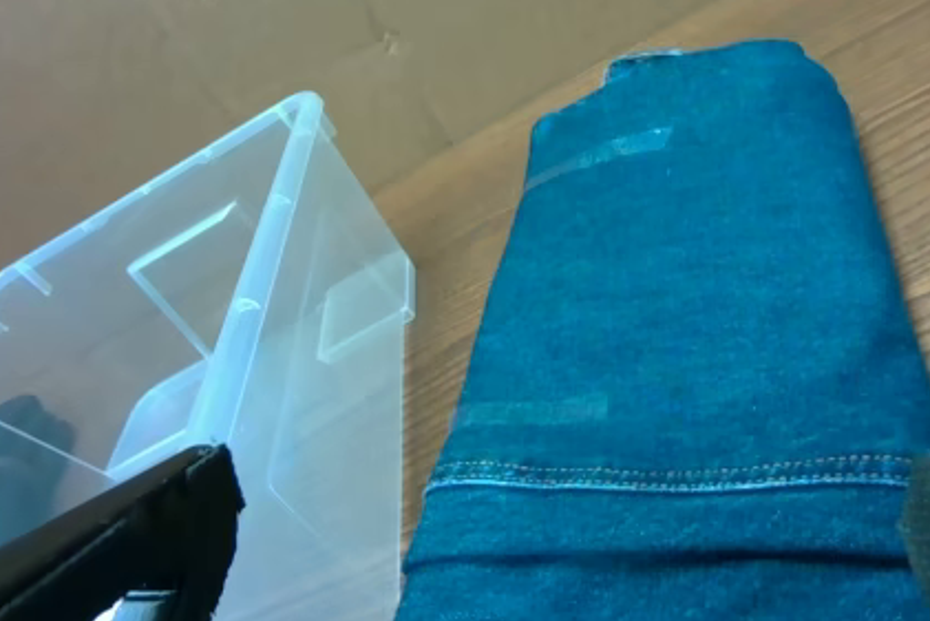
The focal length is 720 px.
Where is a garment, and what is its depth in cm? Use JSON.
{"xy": [696, 416], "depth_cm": 24.6}
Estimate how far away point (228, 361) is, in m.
0.247
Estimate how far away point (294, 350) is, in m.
0.304
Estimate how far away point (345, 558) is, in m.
0.284
